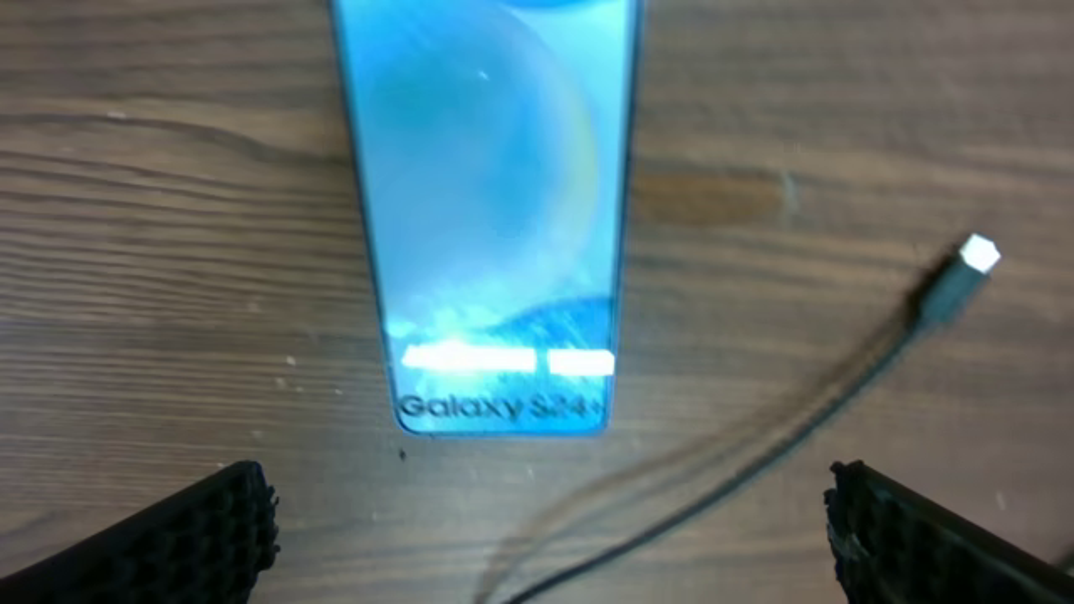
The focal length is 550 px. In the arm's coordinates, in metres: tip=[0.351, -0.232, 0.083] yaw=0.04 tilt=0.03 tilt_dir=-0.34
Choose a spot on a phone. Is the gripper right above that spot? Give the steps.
Phone: at (490, 81)
Spot straight below the gripper: (528, 294)
Error right in the picture ≈ -0.011 m
Error up in the picture ≈ 0.061 m
Picture right, in the arm's axes = (cos(yaw), sin(yaw)) = (cos(0.04), sin(0.04)) = (0.999, 0.040)
Picture up, in the arm's axes = (-sin(yaw), cos(yaw)) = (-0.040, 0.999)
Move = error right × picture right + error up × picture up = -0.011 × (0.999, 0.040) + 0.061 × (-0.040, 0.999) = (-0.013, 0.060) m
New position = tip + move = (0.351, -0.232) + (-0.013, 0.060) = (0.338, -0.172) m
Distance to move = √((-0.013)² + 0.060²) = 0.061 m
Lined up (within 0.02 m)? 0.061 ≥ 0.02, so no
